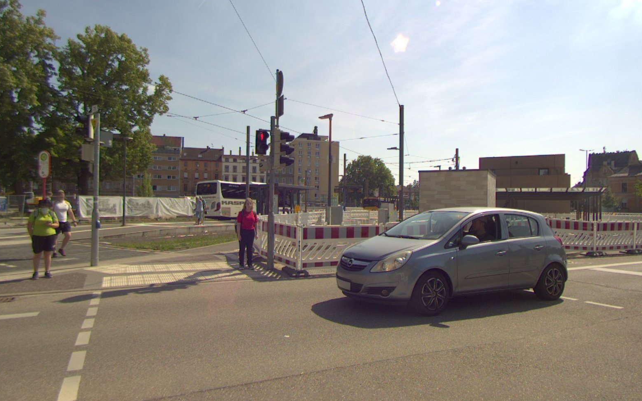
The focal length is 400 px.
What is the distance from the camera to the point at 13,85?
3462cm

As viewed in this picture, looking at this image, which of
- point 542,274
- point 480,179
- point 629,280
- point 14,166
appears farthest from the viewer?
point 14,166

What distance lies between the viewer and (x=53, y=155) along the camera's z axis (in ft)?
132

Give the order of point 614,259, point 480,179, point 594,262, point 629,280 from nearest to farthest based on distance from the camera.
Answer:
1. point 629,280
2. point 594,262
3. point 614,259
4. point 480,179

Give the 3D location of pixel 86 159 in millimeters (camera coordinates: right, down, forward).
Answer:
(-5547, -940, 9268)

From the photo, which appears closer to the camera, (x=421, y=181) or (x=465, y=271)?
(x=465, y=271)

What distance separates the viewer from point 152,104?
156 ft

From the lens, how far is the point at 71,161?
1678 inches

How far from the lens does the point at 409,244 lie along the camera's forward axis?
19.1 ft

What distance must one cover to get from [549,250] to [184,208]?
34368 millimetres

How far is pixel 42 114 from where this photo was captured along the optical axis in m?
38.5

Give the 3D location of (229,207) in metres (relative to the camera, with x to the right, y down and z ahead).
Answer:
(-7.33, 0.57, 32.03)

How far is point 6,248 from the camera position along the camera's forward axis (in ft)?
39.8

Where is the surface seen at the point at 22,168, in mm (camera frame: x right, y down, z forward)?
(-28325, -2891, 36834)

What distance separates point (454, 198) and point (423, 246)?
11990 mm

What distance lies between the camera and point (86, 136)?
9359mm

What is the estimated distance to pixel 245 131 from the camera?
30.3 meters

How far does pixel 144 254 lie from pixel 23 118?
114 feet

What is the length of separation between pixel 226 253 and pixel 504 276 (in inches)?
291

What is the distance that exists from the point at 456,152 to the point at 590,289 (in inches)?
1401

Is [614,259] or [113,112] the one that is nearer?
[614,259]

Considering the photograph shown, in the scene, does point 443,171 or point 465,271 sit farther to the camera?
point 443,171

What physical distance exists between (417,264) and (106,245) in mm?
11516
